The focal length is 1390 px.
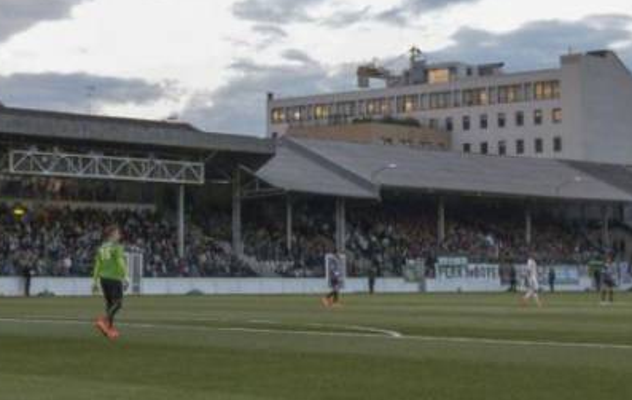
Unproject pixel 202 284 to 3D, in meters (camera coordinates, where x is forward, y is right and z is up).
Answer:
(71.16, -5.80, -4.34)

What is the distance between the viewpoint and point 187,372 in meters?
16.5

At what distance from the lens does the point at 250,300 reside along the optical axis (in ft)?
181

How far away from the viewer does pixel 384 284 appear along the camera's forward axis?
79884mm

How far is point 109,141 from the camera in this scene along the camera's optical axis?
74212 mm

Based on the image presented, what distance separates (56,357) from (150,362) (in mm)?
1453

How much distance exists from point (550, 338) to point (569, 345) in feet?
6.57

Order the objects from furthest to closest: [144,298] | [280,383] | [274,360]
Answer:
[144,298]
[274,360]
[280,383]

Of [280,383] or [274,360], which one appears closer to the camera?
[280,383]

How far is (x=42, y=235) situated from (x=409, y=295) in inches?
798

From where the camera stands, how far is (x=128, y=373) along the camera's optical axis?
1612 centimetres

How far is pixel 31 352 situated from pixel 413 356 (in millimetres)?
5364

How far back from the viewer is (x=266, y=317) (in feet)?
111

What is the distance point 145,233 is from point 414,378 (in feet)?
207

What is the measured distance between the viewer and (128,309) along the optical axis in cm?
3875

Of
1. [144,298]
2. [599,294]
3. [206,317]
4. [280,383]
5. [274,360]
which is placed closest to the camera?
[280,383]

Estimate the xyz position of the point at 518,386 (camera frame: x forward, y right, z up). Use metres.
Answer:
(15.05, 2.13, -1.97)

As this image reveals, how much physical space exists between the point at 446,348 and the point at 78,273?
50.5 meters

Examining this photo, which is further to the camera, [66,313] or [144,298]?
[144,298]

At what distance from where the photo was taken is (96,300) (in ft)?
176

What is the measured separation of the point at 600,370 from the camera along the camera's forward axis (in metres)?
17.4

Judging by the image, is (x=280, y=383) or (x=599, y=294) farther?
(x=599, y=294)

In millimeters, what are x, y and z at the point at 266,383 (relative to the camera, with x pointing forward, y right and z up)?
(15137, -540, -1985)
